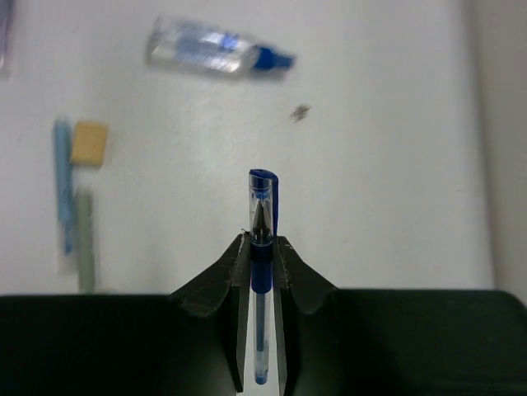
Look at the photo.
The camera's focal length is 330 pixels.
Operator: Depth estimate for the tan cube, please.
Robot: 0.255 m
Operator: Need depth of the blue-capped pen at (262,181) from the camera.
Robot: 0.125 m
